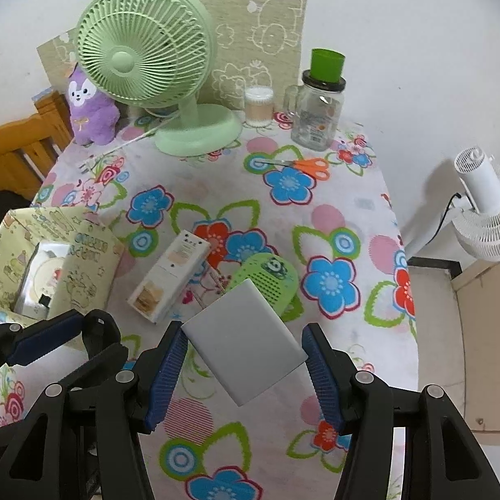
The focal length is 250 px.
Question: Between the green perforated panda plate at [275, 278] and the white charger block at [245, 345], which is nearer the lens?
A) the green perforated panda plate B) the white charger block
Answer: B

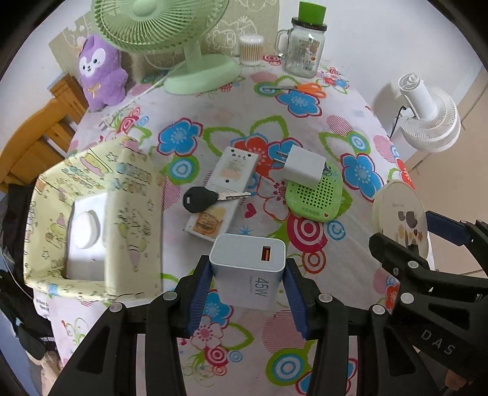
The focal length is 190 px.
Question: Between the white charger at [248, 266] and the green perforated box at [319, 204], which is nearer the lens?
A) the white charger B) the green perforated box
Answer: A

